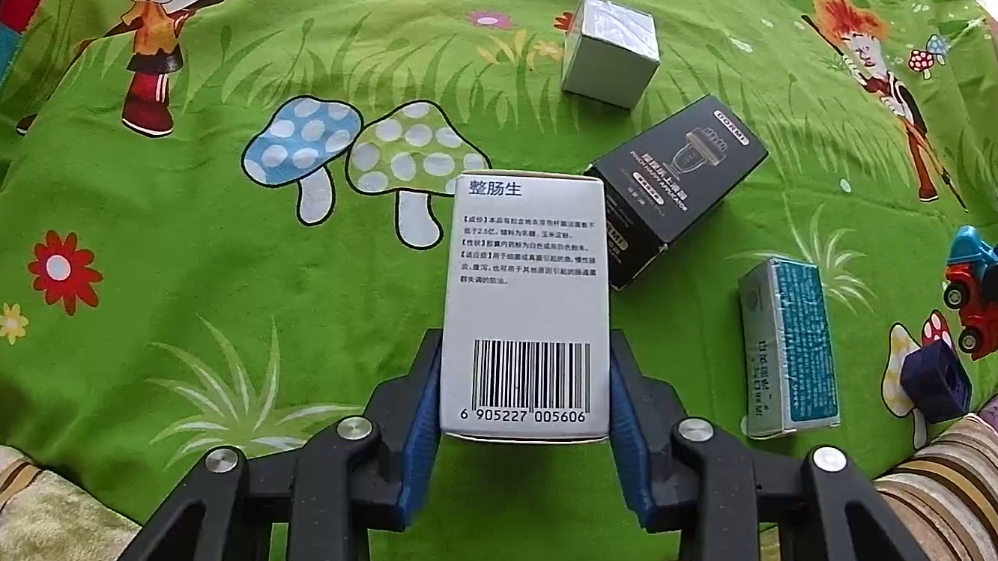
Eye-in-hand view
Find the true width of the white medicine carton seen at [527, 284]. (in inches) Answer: 1.5 in
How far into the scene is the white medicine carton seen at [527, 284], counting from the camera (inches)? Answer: 4.3 in
